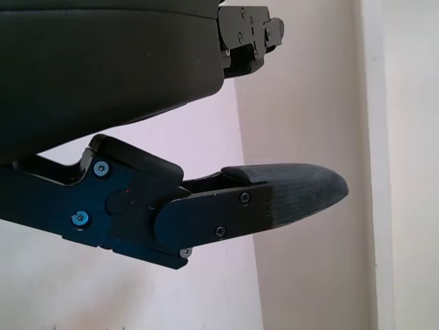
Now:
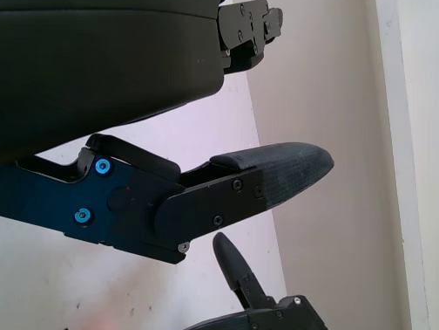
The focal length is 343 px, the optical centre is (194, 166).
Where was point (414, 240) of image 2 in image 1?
[386, 271]
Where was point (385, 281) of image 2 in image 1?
[357, 306]
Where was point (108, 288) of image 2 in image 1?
[85, 310]
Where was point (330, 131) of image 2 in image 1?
[315, 160]
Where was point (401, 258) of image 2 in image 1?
[373, 287]
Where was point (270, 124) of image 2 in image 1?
[258, 148]
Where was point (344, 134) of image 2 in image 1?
[328, 164]
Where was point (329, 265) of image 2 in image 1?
[305, 287]
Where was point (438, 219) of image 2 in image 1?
[411, 252]
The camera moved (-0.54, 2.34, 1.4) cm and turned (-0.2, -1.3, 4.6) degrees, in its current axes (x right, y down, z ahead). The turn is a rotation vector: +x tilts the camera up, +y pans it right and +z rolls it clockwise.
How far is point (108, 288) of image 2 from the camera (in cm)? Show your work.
Same point in image 1: (85, 310)
Lens distortion: small
Corrected for the turn = (85, 310) rotated by (0.2, 1.3, -4.6) degrees = (105, 316)
Parallax in y = 316 − 288 = 28 px
Pixels from centre = 316 − 166 = 150 px
Depth = (focal length × move down − pixels from centre × move ahead) / parallax = (343 × 2.34 − 150 × 1.4) / 28 = (802.62 − 210) / 28 = 592.62 / 28 = 21.2 cm
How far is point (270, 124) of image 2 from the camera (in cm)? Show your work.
Same point in image 1: (258, 148)
Lens distortion: small
Corrected for the turn = (258, 148) rotated by (0.2, 1.3, -4.6) degrees = (264, 141)
Parallax in y = 141 − 124 = 17 px
Pixels from centre = 141 − 166 = -25 px
Depth = (focal length × move down − pixels from centre × move ahead) / parallax = (343 × 2.34 − (-25) × 1.4) / 17 = (802.62 − (-35)) / 17 = 837.62 / 17 = 49.3 cm
